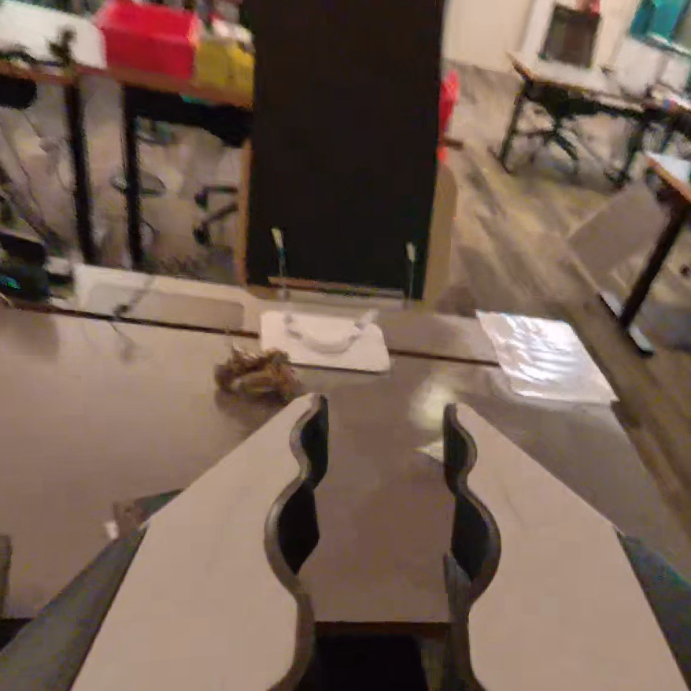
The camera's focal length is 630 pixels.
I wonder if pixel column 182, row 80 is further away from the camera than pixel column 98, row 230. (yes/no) No.
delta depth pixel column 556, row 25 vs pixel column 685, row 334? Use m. 2.17
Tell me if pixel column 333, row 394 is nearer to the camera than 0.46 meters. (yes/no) No.
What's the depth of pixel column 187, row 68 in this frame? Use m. 2.19
